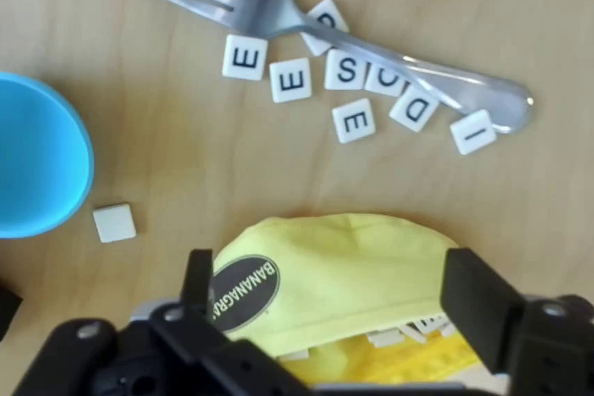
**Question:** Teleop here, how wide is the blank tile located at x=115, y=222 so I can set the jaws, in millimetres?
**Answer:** 20 mm

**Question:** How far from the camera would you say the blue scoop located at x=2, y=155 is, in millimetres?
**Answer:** 237 mm

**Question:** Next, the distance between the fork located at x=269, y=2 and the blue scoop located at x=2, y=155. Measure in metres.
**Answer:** 0.14 m

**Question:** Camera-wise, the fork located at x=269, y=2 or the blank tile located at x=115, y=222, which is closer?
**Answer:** The fork

